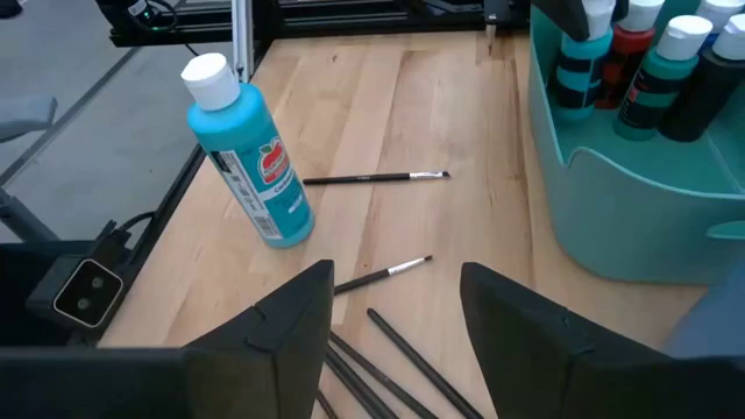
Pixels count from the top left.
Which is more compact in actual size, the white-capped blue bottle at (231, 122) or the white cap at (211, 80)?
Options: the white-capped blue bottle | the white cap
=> the white cap
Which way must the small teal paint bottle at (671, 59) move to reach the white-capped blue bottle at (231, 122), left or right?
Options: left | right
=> left
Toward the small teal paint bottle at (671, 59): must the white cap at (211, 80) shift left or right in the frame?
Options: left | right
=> right
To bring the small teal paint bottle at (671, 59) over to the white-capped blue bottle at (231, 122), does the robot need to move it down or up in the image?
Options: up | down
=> down
